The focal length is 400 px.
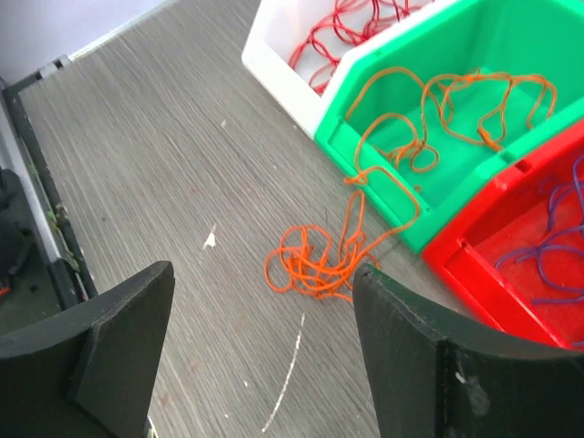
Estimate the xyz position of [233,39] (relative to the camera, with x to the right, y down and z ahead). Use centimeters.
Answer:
(-6.5, -19.6, 43.0)

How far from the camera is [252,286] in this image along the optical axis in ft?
0.957

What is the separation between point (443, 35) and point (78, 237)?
0.336 m

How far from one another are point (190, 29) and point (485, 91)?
32.2 centimetres

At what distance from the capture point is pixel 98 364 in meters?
0.082

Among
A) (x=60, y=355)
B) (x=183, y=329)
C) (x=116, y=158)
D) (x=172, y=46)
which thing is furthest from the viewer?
(x=172, y=46)

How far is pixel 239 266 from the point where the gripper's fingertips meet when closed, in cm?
15.6

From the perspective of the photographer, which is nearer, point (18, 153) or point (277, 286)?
point (277, 286)

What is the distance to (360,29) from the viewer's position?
0.383 m

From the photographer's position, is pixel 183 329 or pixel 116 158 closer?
pixel 183 329

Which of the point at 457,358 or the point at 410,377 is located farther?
the point at 410,377

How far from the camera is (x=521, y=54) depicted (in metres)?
0.314

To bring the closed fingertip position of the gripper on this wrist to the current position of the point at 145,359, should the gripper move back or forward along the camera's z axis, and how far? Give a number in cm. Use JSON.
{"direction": "back", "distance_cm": 3.4}

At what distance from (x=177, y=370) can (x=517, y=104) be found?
1.091ft

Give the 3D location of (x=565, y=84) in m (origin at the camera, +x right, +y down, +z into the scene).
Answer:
(0.197, -0.097, 0.296)

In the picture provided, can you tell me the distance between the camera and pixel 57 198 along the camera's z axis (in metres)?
0.362

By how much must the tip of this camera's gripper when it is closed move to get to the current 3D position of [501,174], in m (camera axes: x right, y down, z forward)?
(0.124, -0.044, 0.068)

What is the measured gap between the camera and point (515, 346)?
71mm

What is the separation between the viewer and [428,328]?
8.5 cm

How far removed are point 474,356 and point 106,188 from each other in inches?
14.22

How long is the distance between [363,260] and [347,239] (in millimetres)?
20

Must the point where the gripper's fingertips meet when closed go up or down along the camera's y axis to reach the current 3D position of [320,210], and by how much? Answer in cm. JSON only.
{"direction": "up", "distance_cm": 2.7}

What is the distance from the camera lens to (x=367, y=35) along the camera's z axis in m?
0.380

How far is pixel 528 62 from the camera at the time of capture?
12.33 inches

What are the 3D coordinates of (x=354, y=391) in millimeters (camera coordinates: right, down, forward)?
(39, 109, 249)

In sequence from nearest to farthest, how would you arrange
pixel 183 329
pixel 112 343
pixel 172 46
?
pixel 112 343 → pixel 183 329 → pixel 172 46

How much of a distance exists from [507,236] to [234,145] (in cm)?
23.0
